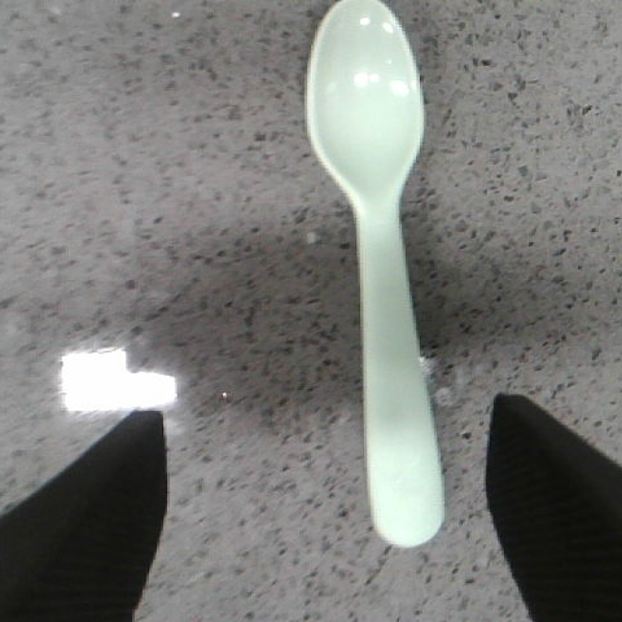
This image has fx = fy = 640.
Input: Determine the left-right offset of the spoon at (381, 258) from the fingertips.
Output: 17 mm to the right.
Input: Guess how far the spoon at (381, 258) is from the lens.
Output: 182 mm.
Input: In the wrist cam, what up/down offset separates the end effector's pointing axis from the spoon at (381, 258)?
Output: 12 mm up.
